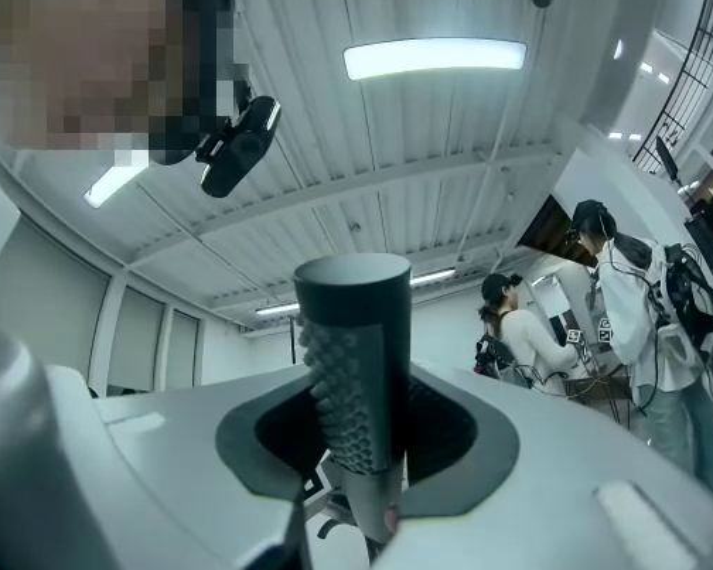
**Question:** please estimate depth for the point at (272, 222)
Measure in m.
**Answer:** Roughly 2.32 m

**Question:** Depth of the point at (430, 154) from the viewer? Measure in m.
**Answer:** Roughly 1.75 m

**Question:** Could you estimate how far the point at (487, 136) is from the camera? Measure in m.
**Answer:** Roughly 1.58 m

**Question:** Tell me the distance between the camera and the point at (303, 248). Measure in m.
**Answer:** Roughly 2.85 m

